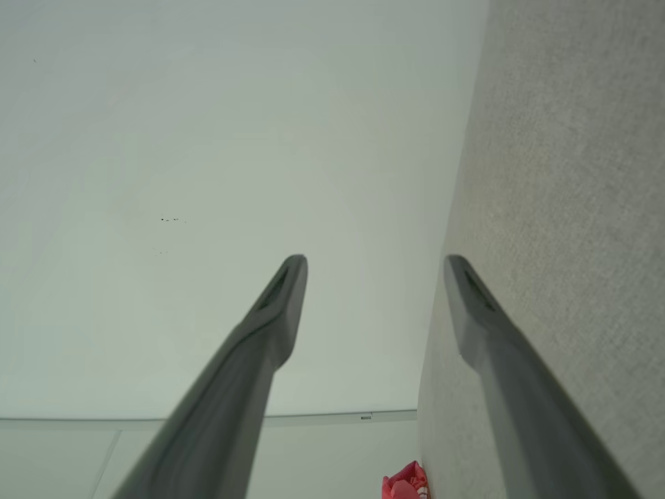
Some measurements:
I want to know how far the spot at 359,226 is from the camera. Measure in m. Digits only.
0.686
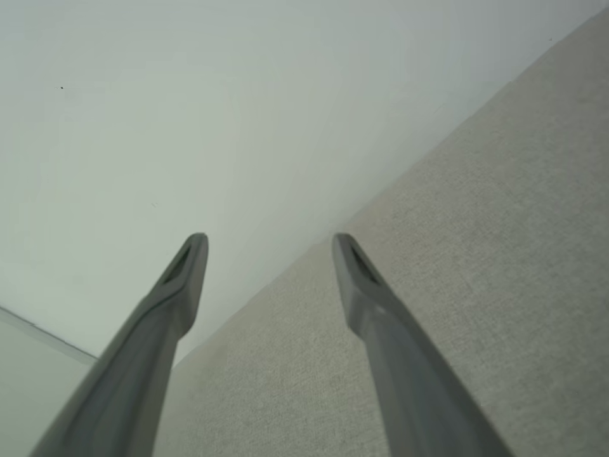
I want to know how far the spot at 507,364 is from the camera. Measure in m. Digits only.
0.193
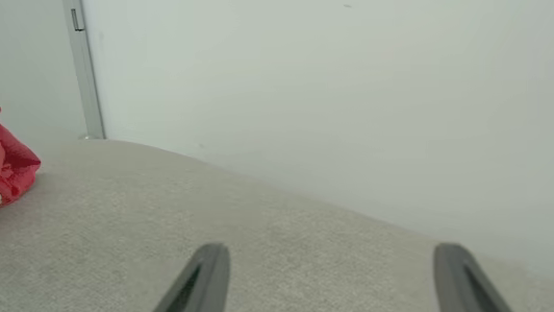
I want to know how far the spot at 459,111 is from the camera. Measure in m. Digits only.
0.535
